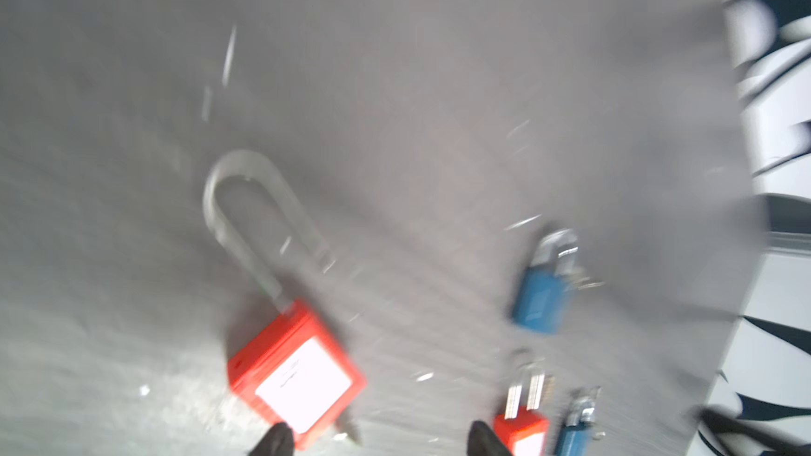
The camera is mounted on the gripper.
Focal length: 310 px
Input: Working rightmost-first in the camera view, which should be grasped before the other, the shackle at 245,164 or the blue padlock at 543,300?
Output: The blue padlock
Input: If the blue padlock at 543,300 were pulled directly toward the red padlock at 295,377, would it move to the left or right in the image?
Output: Left
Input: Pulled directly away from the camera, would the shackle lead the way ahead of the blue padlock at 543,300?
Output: No
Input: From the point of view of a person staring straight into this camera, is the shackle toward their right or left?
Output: Right
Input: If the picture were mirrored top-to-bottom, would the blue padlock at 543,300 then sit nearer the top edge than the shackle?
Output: Yes
